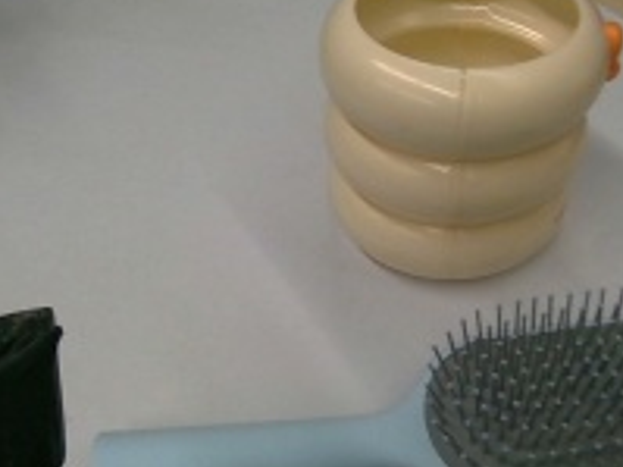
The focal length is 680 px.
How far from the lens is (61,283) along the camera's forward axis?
30.0cm

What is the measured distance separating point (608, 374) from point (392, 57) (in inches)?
4.98

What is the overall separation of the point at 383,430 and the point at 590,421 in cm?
6.6

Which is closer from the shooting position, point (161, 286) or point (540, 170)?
point (540, 170)

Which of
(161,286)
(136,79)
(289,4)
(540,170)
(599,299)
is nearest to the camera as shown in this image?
(540,170)

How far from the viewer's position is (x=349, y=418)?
229 mm

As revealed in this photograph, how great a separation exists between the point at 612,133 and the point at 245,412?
22.9cm

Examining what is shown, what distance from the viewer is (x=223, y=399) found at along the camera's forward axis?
0.834 feet

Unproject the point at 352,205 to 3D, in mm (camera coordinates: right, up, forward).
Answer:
(17, 11, 276)

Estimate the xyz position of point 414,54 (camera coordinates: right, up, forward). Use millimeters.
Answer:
(43, 74, 288)

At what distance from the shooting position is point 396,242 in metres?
0.271

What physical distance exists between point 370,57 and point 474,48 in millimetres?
83

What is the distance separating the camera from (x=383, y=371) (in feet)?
0.844

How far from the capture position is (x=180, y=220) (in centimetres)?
32.0

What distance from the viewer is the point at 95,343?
0.277 metres

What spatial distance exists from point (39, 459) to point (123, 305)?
0.215 meters

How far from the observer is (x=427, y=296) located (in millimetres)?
280

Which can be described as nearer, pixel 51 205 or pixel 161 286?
pixel 161 286

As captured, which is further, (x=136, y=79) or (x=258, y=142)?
(x=136, y=79)

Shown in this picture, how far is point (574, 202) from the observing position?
1.019ft

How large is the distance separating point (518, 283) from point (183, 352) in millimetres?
141

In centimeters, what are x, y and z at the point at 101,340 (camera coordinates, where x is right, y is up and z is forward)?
(-8.6, -4.4, 27.7)

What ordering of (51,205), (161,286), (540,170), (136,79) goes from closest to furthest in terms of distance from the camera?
(540,170) < (161,286) < (51,205) < (136,79)
